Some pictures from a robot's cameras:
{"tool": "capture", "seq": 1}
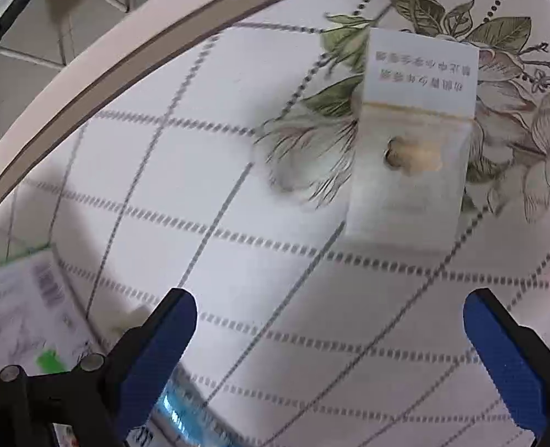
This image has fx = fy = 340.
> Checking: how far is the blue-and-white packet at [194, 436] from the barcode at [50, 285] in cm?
15.3 centimeters
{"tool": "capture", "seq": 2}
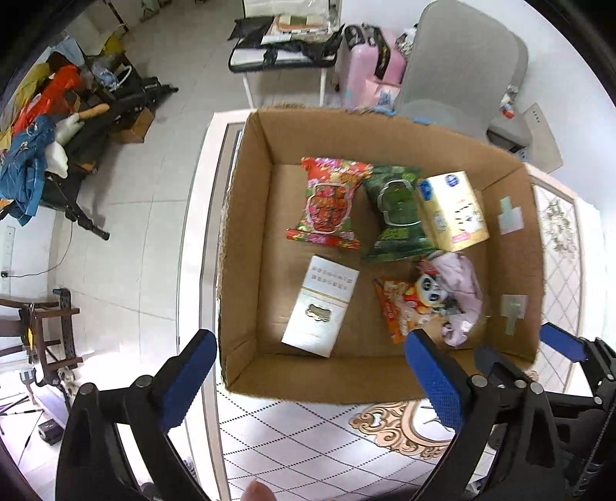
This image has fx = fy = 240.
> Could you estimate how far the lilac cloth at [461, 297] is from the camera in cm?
22.7 centimeters
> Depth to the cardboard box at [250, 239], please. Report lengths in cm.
23.2 centimeters
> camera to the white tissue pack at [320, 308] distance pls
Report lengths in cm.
25.6 centimeters
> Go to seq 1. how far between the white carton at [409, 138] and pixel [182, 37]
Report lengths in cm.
13.5 centimeters
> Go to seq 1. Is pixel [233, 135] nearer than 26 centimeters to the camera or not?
Yes
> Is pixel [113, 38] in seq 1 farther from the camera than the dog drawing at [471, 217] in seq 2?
No
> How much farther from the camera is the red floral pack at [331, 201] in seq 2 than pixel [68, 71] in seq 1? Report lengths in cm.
6.8 centimeters
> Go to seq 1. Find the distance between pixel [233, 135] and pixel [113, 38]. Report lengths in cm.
10.8 centimeters
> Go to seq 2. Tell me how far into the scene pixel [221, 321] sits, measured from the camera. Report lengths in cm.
16.5 centimeters
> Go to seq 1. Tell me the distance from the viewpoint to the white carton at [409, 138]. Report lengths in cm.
14.3 centimeters
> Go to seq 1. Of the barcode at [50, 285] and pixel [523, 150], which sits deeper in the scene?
The barcode at [50, 285]
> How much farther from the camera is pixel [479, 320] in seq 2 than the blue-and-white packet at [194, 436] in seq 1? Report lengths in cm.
5.1 centimeters
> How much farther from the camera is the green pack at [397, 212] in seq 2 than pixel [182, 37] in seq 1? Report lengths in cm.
7.3 centimeters
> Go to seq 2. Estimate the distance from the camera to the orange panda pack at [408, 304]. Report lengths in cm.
23.3 centimeters
